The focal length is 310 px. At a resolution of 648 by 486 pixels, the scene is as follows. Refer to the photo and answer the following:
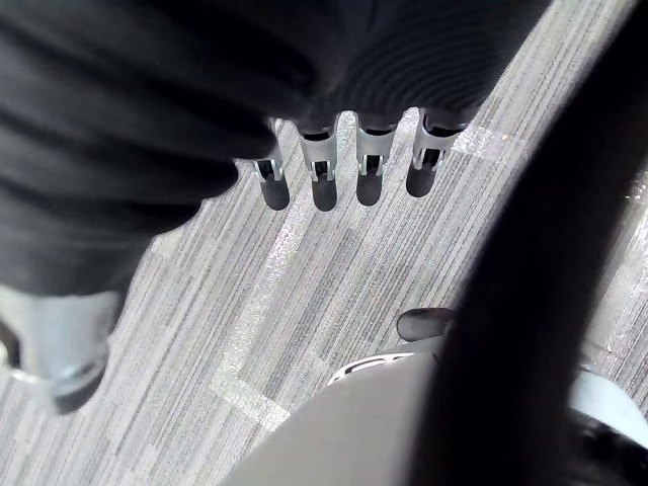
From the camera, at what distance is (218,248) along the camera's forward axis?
72.8cm

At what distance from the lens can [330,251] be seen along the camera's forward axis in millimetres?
650

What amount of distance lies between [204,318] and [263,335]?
157 millimetres

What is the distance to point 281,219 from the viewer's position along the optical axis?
2.276 ft

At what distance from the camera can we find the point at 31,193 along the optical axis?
5.6cm

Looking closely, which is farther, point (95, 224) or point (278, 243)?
point (278, 243)

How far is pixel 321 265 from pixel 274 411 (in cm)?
31.5

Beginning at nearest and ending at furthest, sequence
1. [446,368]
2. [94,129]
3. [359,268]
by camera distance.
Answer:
[94,129] → [446,368] → [359,268]

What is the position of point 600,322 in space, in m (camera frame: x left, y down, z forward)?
(-0.460, 0.109, 0.488)

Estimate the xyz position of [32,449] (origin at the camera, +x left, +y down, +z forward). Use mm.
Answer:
(757, 520, 796)

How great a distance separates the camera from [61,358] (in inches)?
3.37

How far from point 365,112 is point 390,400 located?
0.096m

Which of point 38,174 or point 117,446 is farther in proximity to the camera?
point 117,446

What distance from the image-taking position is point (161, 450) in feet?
2.268

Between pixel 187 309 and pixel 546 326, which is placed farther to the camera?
pixel 187 309

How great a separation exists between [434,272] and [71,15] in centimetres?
60.4

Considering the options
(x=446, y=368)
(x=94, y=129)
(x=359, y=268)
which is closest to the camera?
(x=94, y=129)

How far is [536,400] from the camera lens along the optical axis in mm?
114

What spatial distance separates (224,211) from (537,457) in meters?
0.723

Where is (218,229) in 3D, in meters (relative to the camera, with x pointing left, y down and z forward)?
(0.235, -0.062, 0.735)

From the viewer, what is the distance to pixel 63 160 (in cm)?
5.2

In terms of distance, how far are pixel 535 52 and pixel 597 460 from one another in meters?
0.735

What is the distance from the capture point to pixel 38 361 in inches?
3.29
